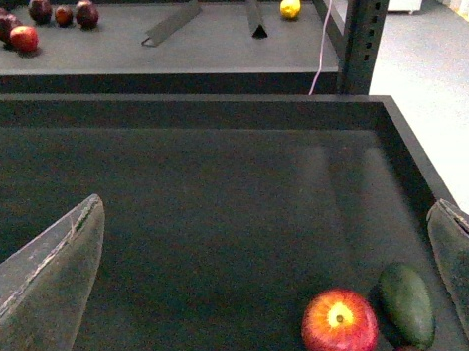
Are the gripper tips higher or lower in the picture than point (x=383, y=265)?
higher
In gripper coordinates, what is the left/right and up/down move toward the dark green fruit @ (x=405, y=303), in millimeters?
right: 185 mm, down: 328 mm
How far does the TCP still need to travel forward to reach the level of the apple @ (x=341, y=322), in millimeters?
174 mm
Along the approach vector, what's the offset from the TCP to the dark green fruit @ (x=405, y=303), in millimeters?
206 mm
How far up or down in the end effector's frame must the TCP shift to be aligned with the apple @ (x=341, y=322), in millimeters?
down: 313 mm
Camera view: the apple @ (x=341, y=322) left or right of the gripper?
right
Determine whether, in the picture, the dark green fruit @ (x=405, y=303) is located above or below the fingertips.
below
